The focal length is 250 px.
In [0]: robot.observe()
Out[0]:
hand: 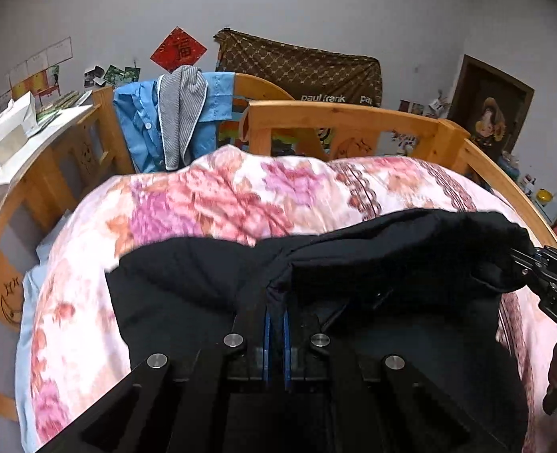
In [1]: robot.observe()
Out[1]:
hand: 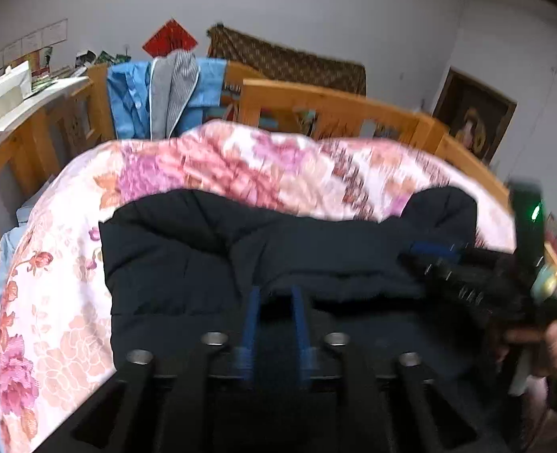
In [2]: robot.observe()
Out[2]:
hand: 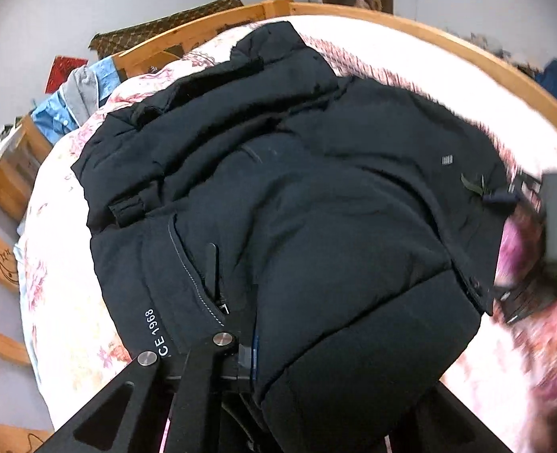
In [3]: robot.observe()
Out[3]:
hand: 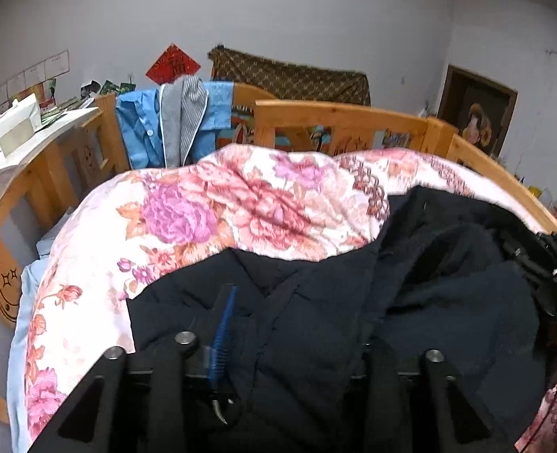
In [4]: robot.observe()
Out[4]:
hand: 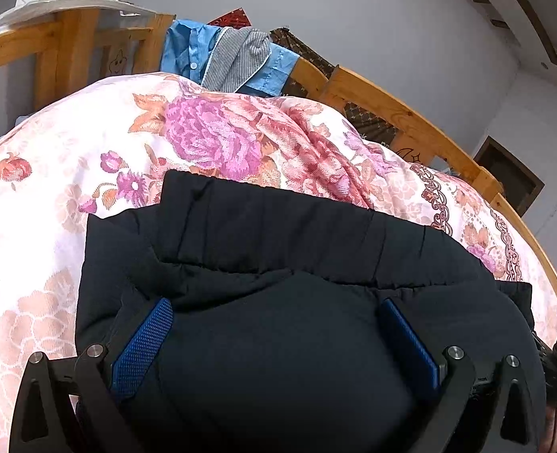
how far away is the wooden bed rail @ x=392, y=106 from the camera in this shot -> Roughly 0.380 meters.
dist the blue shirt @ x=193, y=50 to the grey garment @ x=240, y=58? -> Roughly 0.148 meters.
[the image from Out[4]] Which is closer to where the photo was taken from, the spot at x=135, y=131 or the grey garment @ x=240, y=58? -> The spot at x=135, y=131.
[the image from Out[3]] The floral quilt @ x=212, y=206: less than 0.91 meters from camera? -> Yes.
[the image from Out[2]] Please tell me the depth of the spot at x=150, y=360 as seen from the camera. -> Roughly 0.064 meters.
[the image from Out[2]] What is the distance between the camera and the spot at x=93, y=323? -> Roughly 0.181 meters.
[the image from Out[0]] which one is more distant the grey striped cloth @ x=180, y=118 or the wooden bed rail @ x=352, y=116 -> The grey striped cloth.
